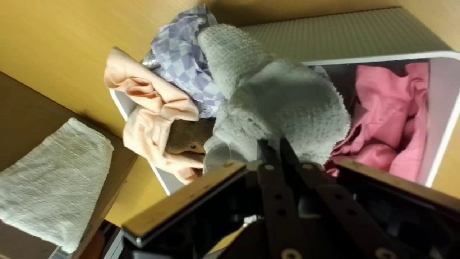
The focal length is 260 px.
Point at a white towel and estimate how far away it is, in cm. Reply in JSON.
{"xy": [51, 183], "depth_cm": 51.5}
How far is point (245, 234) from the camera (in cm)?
8.6
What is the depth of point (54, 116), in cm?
62.5
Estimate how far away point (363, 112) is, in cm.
32.1
